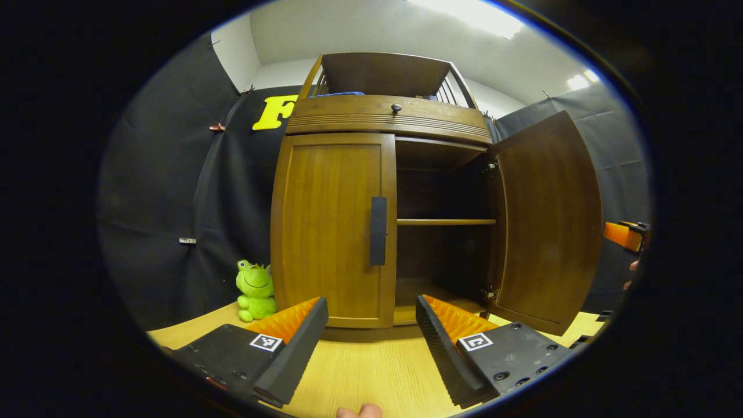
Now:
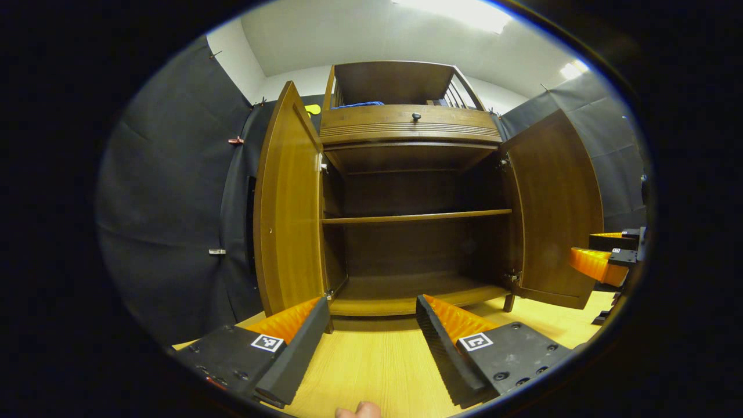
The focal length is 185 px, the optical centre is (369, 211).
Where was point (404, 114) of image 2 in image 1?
[383, 106]
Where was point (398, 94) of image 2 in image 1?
[387, 88]
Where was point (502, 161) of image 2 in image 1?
[491, 165]
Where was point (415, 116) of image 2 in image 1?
[395, 108]
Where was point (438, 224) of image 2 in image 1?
[413, 229]
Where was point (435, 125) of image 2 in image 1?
[417, 119]
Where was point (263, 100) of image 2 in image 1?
[252, 88]
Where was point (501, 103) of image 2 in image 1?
[498, 107]
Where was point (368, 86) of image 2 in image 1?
[356, 78]
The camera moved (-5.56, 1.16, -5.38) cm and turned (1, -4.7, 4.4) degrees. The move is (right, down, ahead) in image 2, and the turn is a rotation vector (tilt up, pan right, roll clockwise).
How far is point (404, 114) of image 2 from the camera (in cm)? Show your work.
In image 1: (383, 106)
Lens distortion: too large to triangulate
Estimated depth ≈ 48.3 cm
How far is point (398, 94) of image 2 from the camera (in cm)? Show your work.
In image 1: (387, 88)
Lens distortion: too large to triangulate
Estimated depth ≈ 81.2 cm
